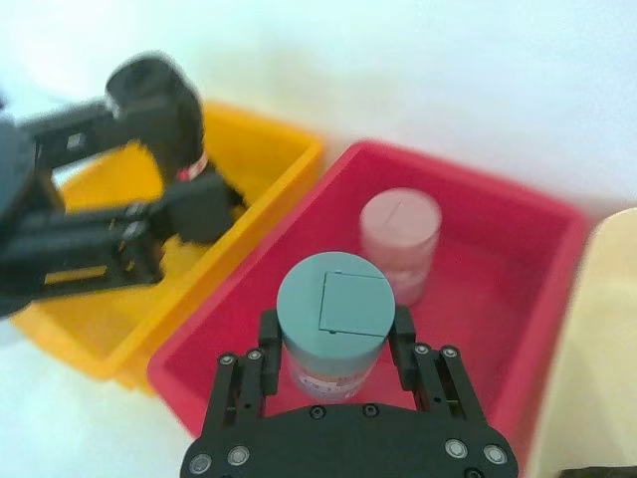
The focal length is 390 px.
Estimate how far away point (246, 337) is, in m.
0.278
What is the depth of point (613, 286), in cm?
29.0
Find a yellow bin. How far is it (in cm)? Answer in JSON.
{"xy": [106, 334], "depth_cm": 31.4}
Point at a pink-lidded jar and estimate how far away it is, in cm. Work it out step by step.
Location: (401, 219)
Edge pixels: (361, 233), (433, 253)
Span in pixels = √((433 − 361)² + (253 − 233)²) = 75 px
True span ≈ 4.9 cm
Distance = focal length × true span / span in pixels = 390 × 4.9 / 75 = 25.5 cm
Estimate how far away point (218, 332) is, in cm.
24.9
